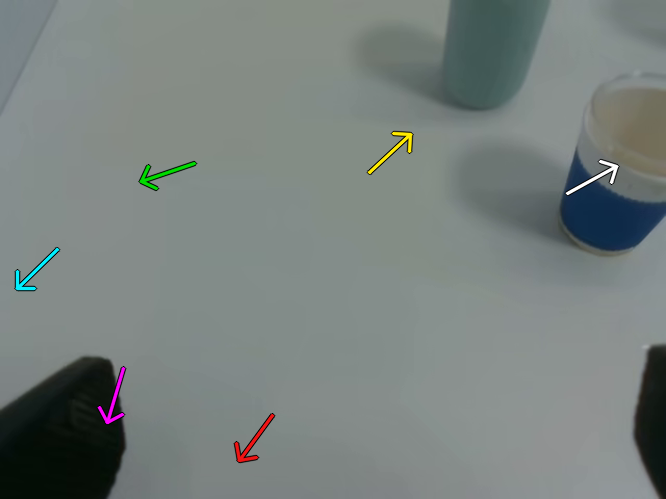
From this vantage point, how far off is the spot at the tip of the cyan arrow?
14.2 in
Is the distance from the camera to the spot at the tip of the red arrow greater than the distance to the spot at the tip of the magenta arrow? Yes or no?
yes
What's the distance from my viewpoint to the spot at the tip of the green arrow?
16.3 in
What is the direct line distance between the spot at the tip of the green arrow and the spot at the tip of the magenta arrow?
12.6 in
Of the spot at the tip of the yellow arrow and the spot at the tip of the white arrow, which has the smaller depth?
the spot at the tip of the white arrow
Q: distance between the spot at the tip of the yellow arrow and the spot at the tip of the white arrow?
6.1 in
